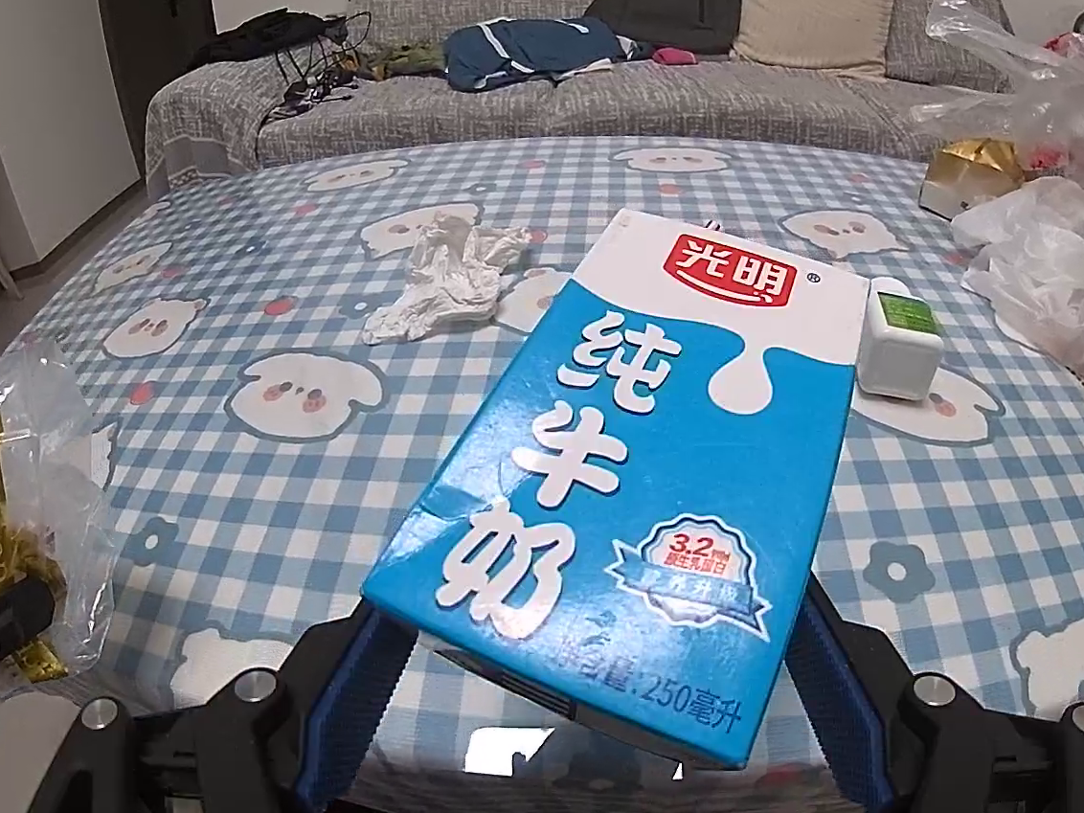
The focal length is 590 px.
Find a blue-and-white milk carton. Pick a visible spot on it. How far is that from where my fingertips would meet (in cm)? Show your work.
Where the fingertips would meet: at (606, 582), depth ≈ 12.9 cm
Blue-and-white milk carton: at (625, 467), depth ≈ 9.7 cm
Forward = object depth − fingertip depth = 9.7 − 12.9 = -3.2 cm
Right of the fingertips ≈ 0.3 cm
Down from the fingertips ≈ -2.9 cm
Total distance = √(forward² + right² + down²) = √((-3.2)² + 0.3² + (-2.9)²) = 4.3 cm
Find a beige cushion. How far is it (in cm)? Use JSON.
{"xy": [812, 8], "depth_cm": 113.8}
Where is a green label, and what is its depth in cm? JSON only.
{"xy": [910, 313], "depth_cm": 27.4}
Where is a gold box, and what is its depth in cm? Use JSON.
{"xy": [970, 166], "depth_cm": 42.1}
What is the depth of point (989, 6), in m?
1.153
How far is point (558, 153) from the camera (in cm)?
55.3
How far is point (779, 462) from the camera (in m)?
0.097
